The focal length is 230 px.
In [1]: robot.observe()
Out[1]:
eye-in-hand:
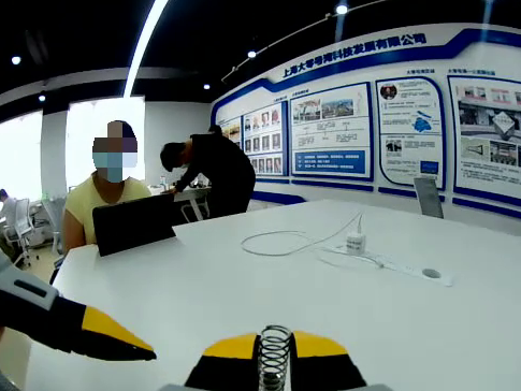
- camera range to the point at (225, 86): 422 cm
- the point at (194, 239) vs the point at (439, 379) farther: the point at (194, 239)
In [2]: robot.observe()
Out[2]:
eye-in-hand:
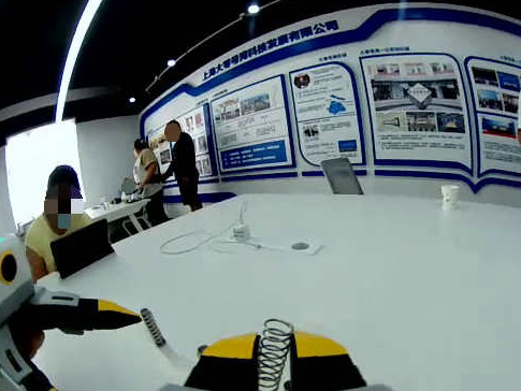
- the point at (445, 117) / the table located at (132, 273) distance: 227 cm
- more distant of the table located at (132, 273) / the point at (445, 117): the point at (445, 117)
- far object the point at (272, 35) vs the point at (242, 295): the point at (272, 35)
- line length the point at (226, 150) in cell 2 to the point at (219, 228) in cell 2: 238 cm
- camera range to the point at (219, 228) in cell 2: 73 cm
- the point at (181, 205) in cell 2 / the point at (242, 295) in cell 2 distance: 397 cm
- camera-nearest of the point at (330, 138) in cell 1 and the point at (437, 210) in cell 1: the point at (437, 210) in cell 1
